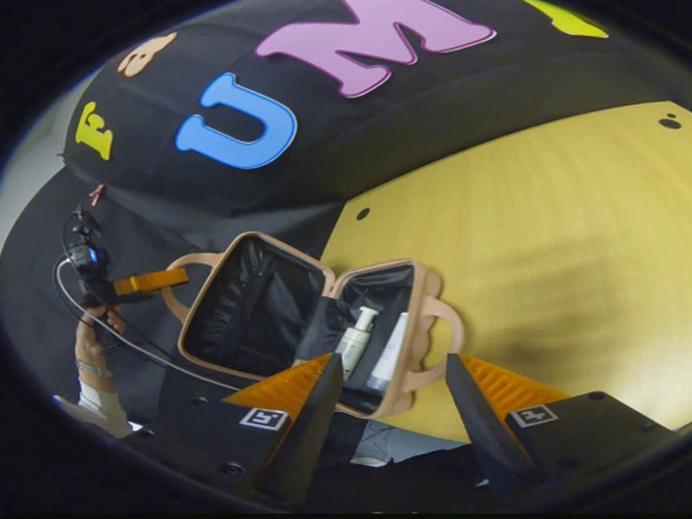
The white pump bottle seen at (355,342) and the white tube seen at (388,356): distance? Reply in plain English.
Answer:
3.4 inches or so.
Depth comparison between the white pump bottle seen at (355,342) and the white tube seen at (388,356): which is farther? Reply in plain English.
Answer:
The white pump bottle, by depth.
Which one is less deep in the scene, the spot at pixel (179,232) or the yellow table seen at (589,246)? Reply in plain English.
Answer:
It's the yellow table seen at (589,246).
